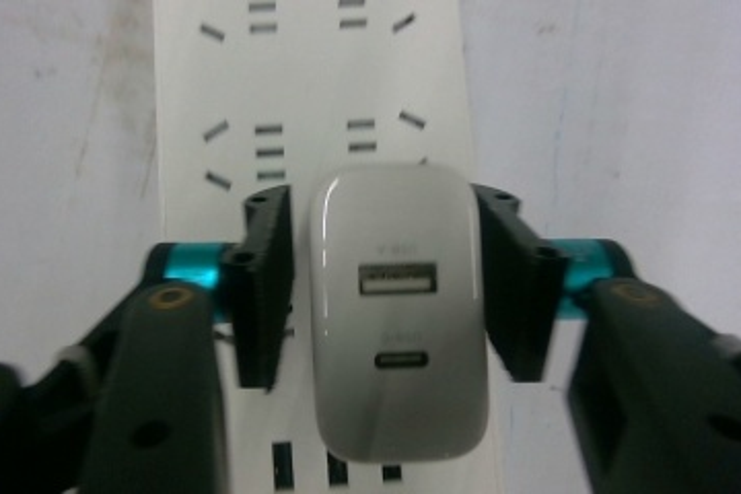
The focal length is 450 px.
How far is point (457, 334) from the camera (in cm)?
8.7
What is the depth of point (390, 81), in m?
0.124
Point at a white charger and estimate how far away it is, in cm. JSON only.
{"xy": [398, 293], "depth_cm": 8.8}
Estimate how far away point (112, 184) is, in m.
0.149
